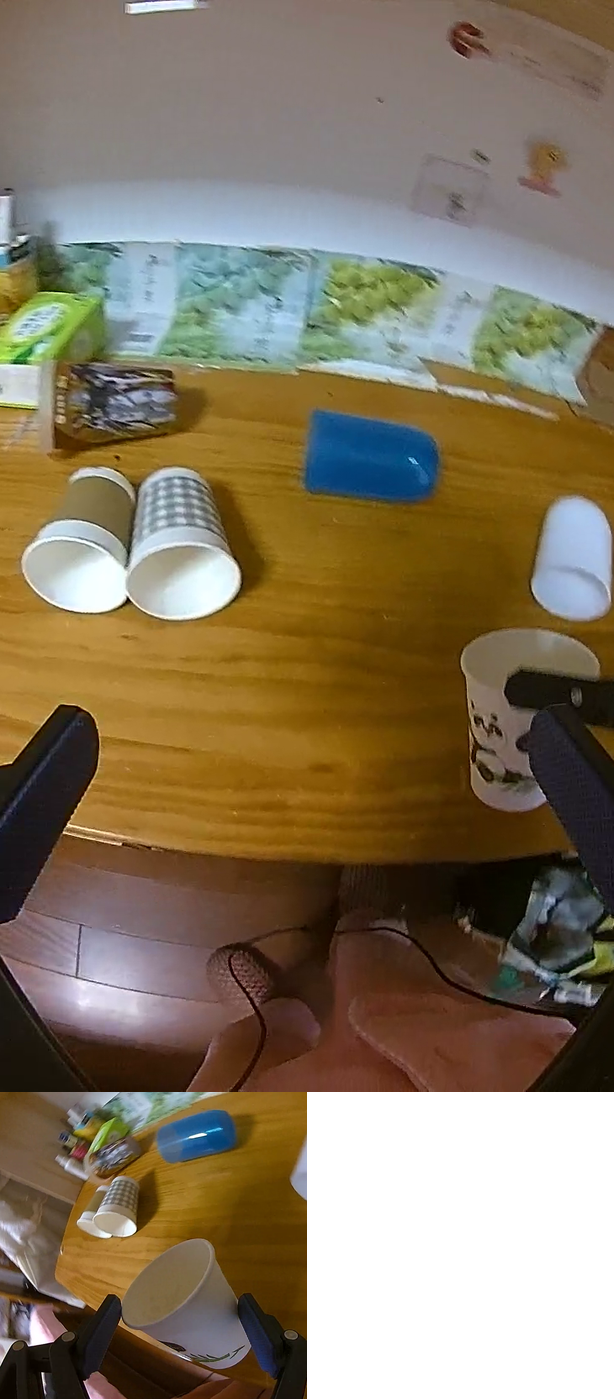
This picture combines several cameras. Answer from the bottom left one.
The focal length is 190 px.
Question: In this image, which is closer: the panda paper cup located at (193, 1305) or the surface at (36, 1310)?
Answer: the panda paper cup located at (193, 1305)

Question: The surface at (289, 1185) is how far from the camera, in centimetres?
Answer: 16.0 centimetres

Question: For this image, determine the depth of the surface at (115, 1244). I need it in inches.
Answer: 13.8 inches

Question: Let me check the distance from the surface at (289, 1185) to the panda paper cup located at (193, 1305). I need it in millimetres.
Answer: 174 millimetres

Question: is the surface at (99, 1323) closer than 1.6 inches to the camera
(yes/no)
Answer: no

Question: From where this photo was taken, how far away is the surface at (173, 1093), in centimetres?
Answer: 39.2 centimetres

